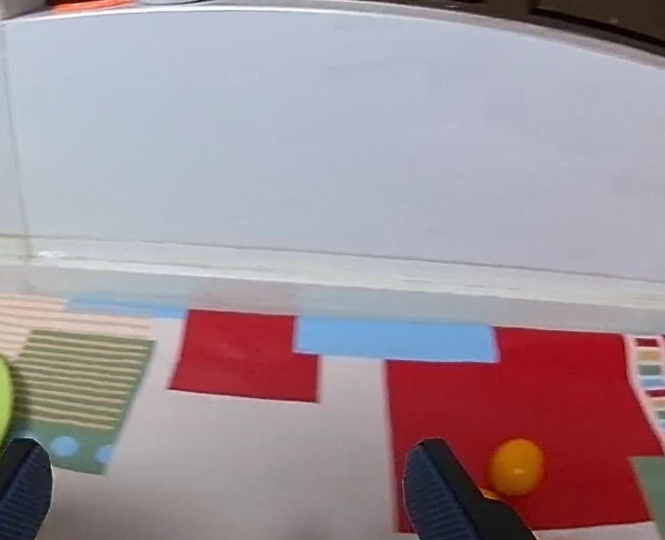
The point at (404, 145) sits 405 millimetres from the camera.
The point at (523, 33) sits 372 millimetres from the camera.
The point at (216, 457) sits 323 millimetres from the camera.
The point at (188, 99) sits 384 millimetres from the camera.
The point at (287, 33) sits 363 millimetres from the camera.
